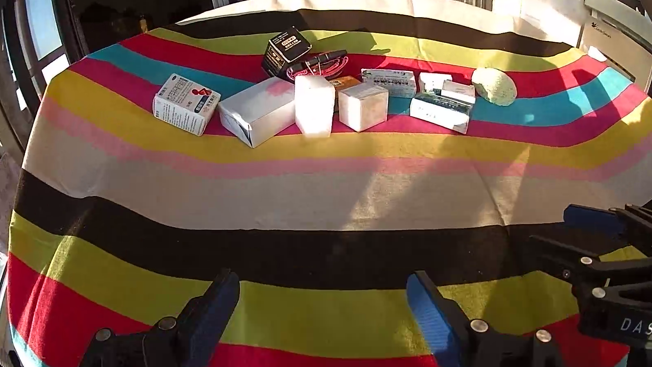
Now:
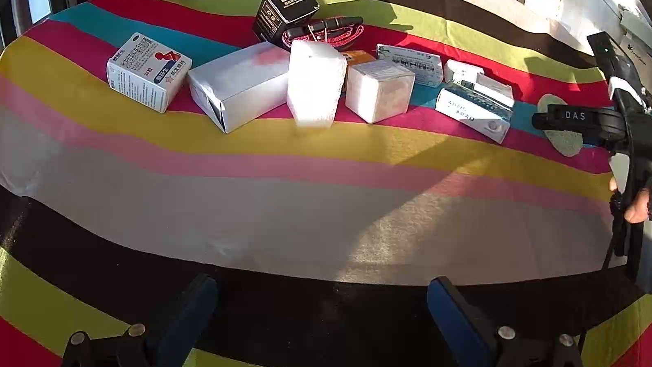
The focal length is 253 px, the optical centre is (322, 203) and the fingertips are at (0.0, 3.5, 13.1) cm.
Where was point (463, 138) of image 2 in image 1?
[433, 133]
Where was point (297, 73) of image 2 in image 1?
[301, 101]
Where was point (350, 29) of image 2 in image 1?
[338, 60]
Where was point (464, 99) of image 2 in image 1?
[430, 103]
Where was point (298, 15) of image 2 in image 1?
[297, 55]
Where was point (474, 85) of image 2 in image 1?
[441, 91]
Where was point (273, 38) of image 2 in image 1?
[279, 73]
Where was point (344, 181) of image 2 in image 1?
[342, 171]
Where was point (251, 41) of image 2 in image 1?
[262, 76]
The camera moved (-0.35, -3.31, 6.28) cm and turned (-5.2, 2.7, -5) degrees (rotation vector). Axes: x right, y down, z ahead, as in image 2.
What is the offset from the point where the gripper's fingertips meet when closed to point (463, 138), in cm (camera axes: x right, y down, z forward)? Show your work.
In image 1: (433, 133)
Lens distortion: too large to triangulate
Depth by eye ≈ 18.8 cm
Right of the camera ≈ 12.1 cm
Down from the camera ≈ -5.6 cm
Offset = (right, down, depth) - fingertips = (12.1, -5.6, 18.8) - (0.0, 3.5, 13.1) = (12.1, -9.1, 5.7) cm
If I closed now, would that point be between the fingertips? no
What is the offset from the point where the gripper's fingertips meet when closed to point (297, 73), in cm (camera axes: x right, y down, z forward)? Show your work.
In image 1: (301, 101)
Lens distortion: too large to triangulate
Depth by eye ≈ 16.7 cm
Right of the camera ≈ -1.8 cm
Down from the camera ≈ -9.5 cm
Offset = (right, down, depth) - fingertips = (-1.8, -9.5, 16.7) - (0.0, 3.5, 13.1) = (-1.8, -13.0, 3.6) cm
If I closed now, would that point be between the fingertips? no
